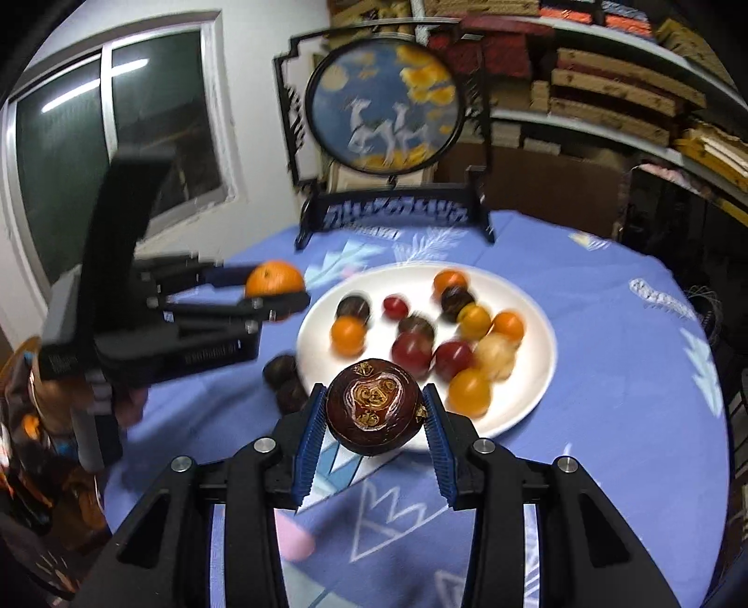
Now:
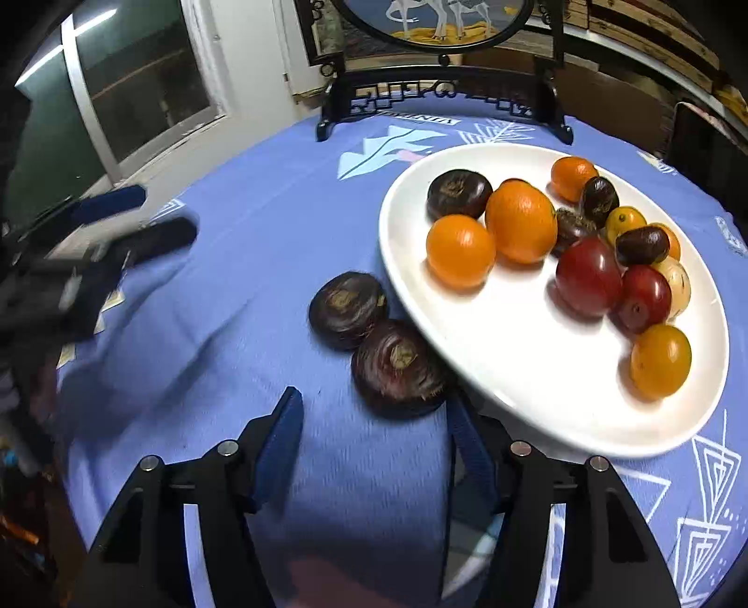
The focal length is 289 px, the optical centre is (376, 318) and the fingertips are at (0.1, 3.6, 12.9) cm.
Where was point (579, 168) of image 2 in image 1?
[450, 280]
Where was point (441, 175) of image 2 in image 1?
[342, 296]
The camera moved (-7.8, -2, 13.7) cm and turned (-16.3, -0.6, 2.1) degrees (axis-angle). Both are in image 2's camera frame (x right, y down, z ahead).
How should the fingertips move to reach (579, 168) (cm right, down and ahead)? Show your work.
Same point in image 1: (450, 280)
Lens distortion: too large to triangulate
Estimated depth ≈ 16.4 cm
Right of the camera ≈ 16.3 cm
Down from the camera ≈ -12.0 cm
From the fingertips = (right, down, depth) - fingertips = (16.3, -12.0, 16.4) - (0.1, 3.6, 12.9) = (16.2, -15.6, 3.5) cm
Between the fingers? no
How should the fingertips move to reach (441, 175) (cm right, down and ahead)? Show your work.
Same point in image 1: (342, 296)
Lens distortion: too large to triangulate
Estimated depth ≈ 17.1 cm
Right of the camera ≈ 4.3 cm
Down from the camera ≈ -9.5 cm
From the fingertips = (right, down, depth) - fingertips = (4.3, -9.5, 17.1) - (0.1, 3.6, 12.9) = (4.2, -13.1, 4.2) cm
Between the fingers? no
